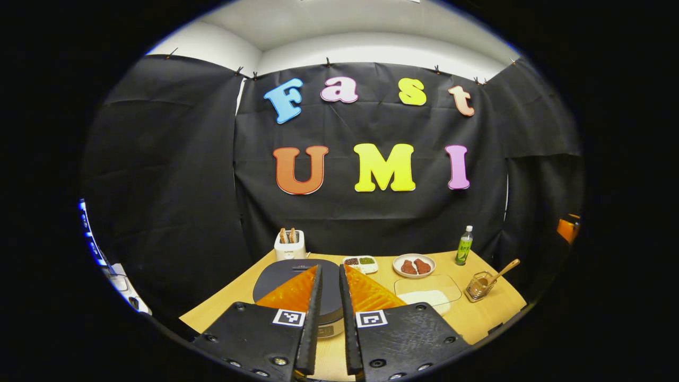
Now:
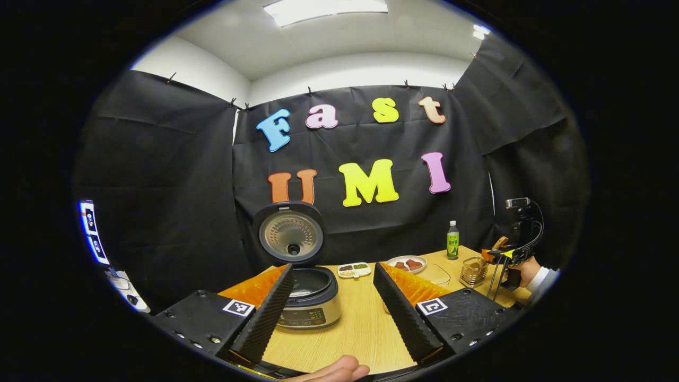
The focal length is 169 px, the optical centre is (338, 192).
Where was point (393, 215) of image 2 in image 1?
[407, 207]
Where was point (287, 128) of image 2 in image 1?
[299, 99]
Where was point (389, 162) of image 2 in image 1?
[410, 148]
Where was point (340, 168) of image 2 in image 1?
[356, 148]
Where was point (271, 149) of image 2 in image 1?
[279, 121]
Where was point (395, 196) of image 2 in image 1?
[412, 186]
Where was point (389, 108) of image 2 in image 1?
[417, 90]
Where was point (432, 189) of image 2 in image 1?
[450, 184]
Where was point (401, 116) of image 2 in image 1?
[429, 101]
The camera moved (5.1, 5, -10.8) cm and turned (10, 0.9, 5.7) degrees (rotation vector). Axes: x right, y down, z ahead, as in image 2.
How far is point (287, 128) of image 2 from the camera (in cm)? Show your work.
Same point in image 1: (299, 99)
Lens distortion: too large to triangulate
Depth ≈ 108.0 cm
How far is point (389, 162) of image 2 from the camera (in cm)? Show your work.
Same point in image 1: (410, 148)
Lens distortion: too large to triangulate
Depth ≈ 103.9 cm
